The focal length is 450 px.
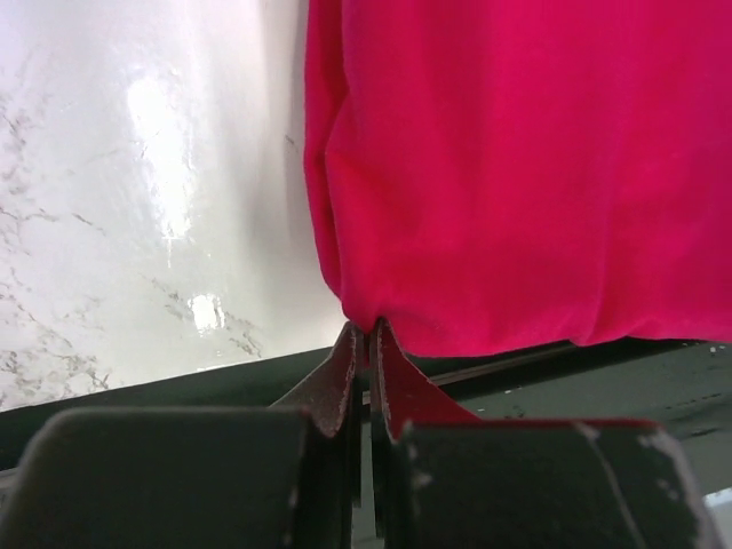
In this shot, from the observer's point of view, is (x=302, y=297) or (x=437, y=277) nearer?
(x=437, y=277)

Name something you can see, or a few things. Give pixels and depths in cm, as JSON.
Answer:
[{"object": "red cloth", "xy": [515, 172], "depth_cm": 14.3}]

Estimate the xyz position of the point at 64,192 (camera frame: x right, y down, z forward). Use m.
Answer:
(-0.096, -0.026, 0.138)

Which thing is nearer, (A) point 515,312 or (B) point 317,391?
(B) point 317,391

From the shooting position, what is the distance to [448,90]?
0.429ft

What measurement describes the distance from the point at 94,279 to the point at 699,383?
0.289 m

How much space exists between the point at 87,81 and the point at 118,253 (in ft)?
0.173

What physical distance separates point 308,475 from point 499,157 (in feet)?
0.403

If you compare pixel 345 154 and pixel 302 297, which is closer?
pixel 345 154

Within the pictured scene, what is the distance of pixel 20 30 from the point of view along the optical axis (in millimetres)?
122

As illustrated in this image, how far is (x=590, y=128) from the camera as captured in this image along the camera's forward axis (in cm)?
14.7

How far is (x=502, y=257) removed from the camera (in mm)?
151

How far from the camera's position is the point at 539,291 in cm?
16.1

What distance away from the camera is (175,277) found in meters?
0.156

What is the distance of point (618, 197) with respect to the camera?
158 millimetres

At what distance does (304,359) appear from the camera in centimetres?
18.0

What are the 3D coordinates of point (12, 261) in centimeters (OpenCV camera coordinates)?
(-11.5, -0.5, 14.2)

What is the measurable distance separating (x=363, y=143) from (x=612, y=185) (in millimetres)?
90
